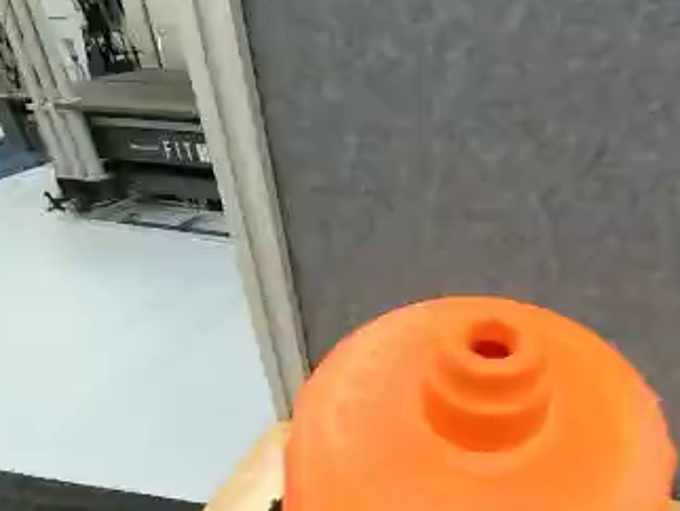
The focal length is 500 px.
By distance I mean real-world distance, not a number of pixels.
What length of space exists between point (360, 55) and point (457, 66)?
0.069 metres

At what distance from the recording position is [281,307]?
50.2 centimetres

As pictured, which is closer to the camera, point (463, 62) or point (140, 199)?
point (463, 62)

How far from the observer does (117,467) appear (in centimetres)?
150.4

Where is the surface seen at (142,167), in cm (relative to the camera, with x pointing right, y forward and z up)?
(-99.8, 315.3, 42.1)

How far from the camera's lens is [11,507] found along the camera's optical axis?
141.1 centimetres

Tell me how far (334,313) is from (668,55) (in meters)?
0.333

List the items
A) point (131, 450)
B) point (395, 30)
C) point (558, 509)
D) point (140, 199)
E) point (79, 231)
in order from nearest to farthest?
1. point (558, 509)
2. point (395, 30)
3. point (131, 450)
4. point (79, 231)
5. point (140, 199)

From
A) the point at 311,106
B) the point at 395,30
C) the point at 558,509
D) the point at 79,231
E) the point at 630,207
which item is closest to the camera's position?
the point at 558,509

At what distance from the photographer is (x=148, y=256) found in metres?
2.828

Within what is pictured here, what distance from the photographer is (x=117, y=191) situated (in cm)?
331.2

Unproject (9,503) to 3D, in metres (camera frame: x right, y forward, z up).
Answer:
(-0.852, 1.426, -0.653)

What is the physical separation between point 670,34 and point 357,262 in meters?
0.281

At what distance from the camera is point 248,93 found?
1.408ft

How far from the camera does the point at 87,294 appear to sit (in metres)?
2.507

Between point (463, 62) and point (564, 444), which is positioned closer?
point (564, 444)

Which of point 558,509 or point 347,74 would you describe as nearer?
point 558,509

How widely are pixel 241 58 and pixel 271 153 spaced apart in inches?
2.66

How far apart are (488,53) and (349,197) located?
15.1 centimetres

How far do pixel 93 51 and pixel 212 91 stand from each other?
648.5 cm

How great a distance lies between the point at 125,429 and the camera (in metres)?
1.652

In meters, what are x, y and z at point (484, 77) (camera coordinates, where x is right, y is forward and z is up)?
(0.098, 0.359, 0.119)

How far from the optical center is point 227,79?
0.431m
